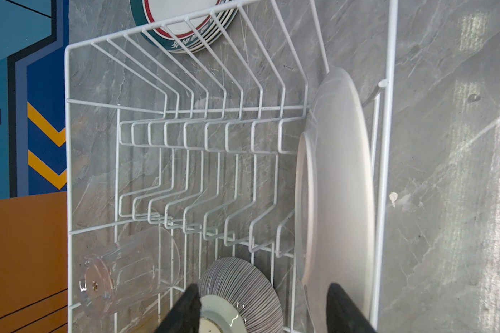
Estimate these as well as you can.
Q: I need the distance between the fingertips and the upright white plate at pixel (338, 192). (Unit: centimeters)
A: 5.3
Q: From the fingertips, how would one move along the gripper's axes to arrive at the striped bowl at pixel (244, 307)? (Unit: centimeters) Count right and down and forward as positive.
A: [-1.7, 14.0, 9.1]
Q: Am I to the right of the dish rack at pixel (391, 25), meaning I should slide left?
A: no
Q: Tell me whether the jaws would still fall short of the dish rack at pixel (391, 25) once pushed 5 centimeters along their axis.
A: yes
